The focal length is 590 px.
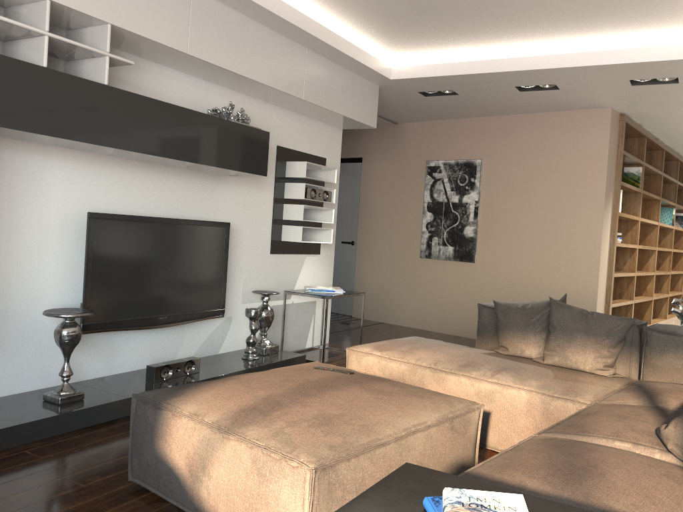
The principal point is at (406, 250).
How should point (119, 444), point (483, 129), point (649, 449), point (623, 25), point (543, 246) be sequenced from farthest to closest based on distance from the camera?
point (483, 129)
point (543, 246)
point (623, 25)
point (119, 444)
point (649, 449)

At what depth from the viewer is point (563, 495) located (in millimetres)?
1562

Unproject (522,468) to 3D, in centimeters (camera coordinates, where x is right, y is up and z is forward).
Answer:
(35, -65, 175)

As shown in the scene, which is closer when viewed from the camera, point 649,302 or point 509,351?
point 509,351

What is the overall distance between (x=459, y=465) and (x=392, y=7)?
10.2 ft

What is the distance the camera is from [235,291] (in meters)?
4.56

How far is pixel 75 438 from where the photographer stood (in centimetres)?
286

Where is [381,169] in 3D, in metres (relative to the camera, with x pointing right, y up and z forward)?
(-0.31, 1.02, 7.45)

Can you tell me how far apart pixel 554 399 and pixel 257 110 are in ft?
10.5

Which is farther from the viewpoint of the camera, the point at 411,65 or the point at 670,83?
the point at 411,65

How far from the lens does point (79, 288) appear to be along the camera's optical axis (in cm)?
342

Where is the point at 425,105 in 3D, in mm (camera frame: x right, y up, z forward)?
(212, 1537, 6236)

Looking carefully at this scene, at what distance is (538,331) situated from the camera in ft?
11.3

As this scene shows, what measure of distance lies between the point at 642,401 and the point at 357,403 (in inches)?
52.0

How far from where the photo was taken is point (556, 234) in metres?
6.06

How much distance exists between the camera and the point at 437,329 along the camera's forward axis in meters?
6.90

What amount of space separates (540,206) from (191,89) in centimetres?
365

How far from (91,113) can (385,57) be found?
2861 millimetres

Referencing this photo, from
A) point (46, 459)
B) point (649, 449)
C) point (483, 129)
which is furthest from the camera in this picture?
point (483, 129)

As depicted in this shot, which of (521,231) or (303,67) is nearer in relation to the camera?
(303,67)

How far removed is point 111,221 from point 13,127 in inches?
33.3

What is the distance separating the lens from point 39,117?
278 cm

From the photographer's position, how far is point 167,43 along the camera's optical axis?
11.1 ft
